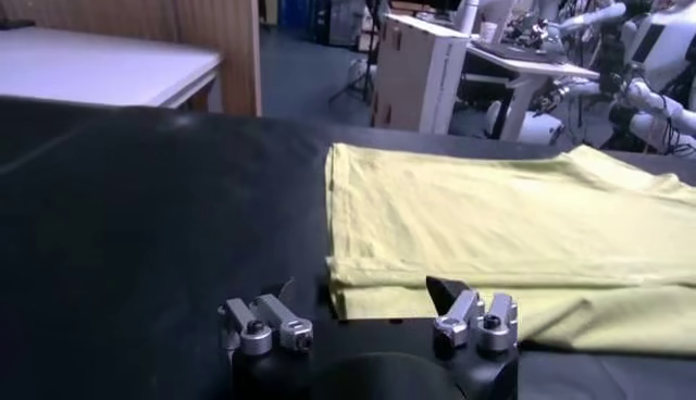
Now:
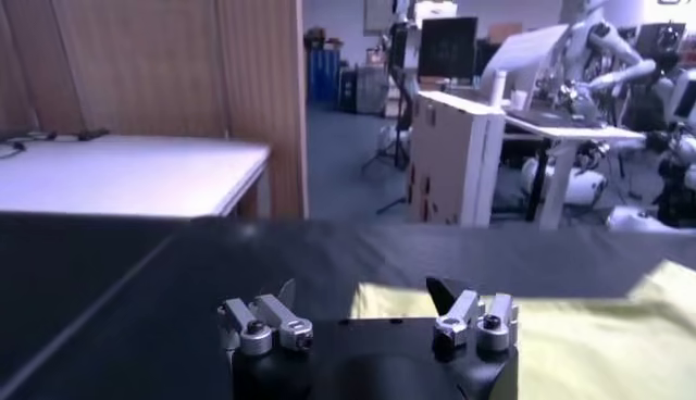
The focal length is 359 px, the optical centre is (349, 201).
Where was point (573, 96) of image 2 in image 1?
[544, 36]
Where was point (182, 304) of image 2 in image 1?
[100, 167]
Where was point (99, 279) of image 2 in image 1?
[14, 144]
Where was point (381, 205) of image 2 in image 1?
hidden
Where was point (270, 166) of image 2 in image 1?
[222, 76]
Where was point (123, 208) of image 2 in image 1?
[49, 93]
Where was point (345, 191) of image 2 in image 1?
[310, 122]
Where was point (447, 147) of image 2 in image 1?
[407, 72]
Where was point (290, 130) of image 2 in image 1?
[242, 37]
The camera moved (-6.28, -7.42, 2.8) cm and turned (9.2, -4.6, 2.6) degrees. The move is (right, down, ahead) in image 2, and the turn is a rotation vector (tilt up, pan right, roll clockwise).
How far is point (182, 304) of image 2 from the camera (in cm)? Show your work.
Same point in image 1: (100, 167)
Lens distortion: small
Without the rotation = (100, 167) rotated by (-9.2, 4.6, -2.6) degrees = (141, 235)
Shift in y = 235 - 304 = -69 px
Pixels from centre = 235 - 201 = 34 px
Depth = (focal length × move down - pixels from centre × move ahead) / shift = (359 × (-7.42) - 34 × 2.8) / (-69) = (-2663.78 - 95.2) / (-69) = -2758.98 / (-69) = 40.0 cm
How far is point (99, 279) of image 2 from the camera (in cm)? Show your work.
Same point in image 1: (14, 144)
Lens distortion: small
Without the rotation = (14, 144) rotated by (-9.2, 4.6, -2.6) degrees = (66, 217)
Shift in y = 217 - 279 = -62 px
Pixels from centre = 217 - 201 = 16 px
Depth = (focal length × move down - pixels from centre × move ahead) / shift = (359 × (-7.42) - 16 × 2.8) / (-62) = (-2663.78 - 44.8) / (-62) = -2708.58 / (-62) = 43.7 cm
